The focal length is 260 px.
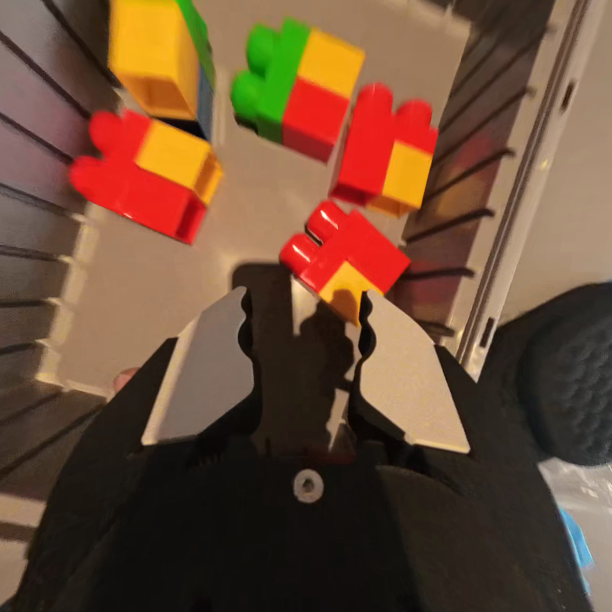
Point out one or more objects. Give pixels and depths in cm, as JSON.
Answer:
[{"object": "red-yellow bridge", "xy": [344, 258], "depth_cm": 18.1}, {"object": "yellow-and-green bridge", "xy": [155, 56], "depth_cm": 13.4}, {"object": "grey ribbed bin", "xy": [36, 205], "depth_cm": 15.6}]

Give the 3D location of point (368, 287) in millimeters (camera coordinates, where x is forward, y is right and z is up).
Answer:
(186, 45, 13)

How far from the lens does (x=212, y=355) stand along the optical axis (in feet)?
0.275

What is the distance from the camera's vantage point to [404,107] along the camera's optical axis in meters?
0.188

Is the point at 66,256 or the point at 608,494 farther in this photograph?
the point at 608,494

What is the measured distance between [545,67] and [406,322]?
0.152 metres

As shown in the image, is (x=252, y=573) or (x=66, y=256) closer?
(x=252, y=573)

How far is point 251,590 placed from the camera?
0.038 metres

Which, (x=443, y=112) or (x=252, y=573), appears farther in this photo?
(x=443, y=112)

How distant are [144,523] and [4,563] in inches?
12.11

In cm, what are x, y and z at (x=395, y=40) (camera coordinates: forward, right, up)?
(21.1, 7.3, 21.8)

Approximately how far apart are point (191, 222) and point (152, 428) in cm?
17.2

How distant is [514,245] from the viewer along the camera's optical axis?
12.4 cm

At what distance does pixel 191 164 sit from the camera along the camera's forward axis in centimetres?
16.5

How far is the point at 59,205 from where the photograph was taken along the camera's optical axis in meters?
0.169

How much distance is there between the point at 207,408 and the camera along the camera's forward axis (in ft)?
0.222

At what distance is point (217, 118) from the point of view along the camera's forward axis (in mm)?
198

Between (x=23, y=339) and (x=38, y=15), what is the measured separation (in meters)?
0.183
